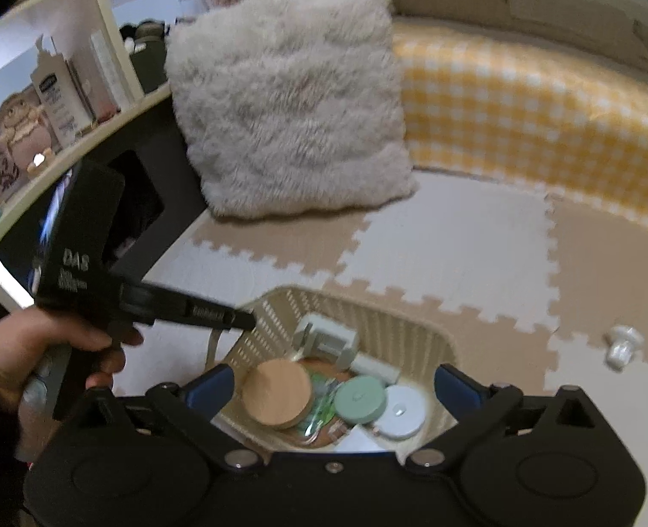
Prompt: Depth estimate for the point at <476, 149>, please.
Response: 47.1 centimetres

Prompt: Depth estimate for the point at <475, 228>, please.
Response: 42.7 centimetres

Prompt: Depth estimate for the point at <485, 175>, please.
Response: 49.7 centimetres

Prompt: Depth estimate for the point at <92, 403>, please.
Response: 6.7 centimetres

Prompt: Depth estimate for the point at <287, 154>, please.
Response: 43.3 centimetres

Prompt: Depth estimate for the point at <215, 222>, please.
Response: 56.5 centimetres

